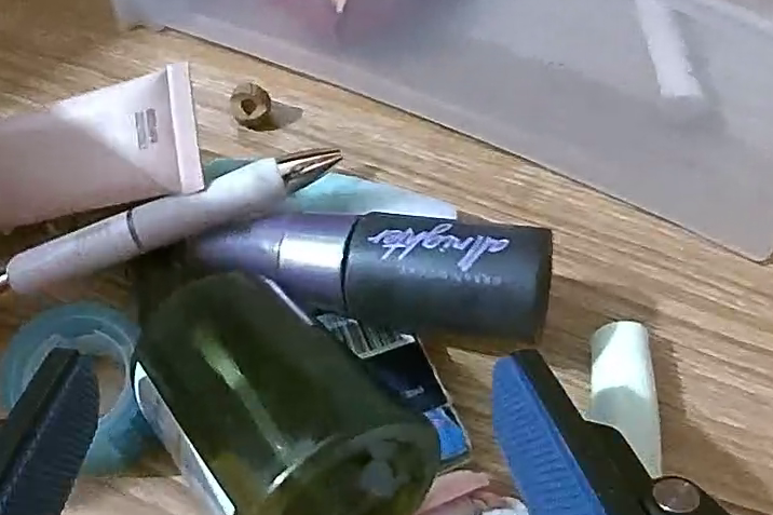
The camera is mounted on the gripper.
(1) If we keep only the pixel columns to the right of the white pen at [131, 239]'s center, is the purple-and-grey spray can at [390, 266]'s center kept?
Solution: Yes
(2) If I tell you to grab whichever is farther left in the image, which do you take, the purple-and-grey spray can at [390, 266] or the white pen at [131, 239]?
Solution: The white pen
